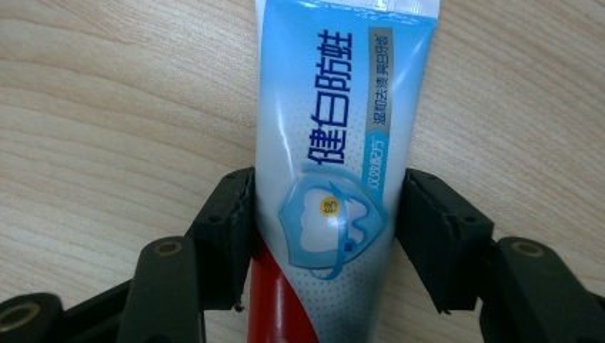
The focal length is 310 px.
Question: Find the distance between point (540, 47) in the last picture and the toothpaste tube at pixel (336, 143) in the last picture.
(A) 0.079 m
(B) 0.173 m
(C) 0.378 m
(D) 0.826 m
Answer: (A) 0.079 m

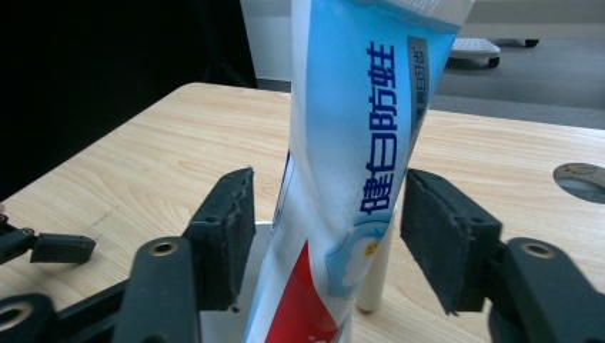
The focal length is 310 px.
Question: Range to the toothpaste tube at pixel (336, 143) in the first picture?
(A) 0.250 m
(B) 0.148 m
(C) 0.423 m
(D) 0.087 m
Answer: (D) 0.087 m

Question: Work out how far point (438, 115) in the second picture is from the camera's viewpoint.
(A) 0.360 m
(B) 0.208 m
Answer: (A) 0.360 m

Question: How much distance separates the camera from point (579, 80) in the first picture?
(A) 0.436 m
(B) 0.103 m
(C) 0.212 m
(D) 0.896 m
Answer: (B) 0.103 m

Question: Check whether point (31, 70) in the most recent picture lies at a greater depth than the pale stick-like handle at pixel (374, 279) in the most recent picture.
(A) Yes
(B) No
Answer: (A) Yes

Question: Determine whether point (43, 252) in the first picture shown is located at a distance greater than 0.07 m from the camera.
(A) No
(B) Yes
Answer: (B) Yes

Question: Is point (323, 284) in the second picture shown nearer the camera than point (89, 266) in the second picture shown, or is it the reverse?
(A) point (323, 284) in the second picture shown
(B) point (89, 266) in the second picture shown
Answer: (A) point (323, 284) in the second picture shown

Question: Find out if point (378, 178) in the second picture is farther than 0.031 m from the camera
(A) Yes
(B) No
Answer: (A) Yes

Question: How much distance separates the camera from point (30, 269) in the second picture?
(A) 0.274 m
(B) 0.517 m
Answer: (A) 0.274 m

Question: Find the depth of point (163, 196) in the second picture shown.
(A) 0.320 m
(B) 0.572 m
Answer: (A) 0.320 m

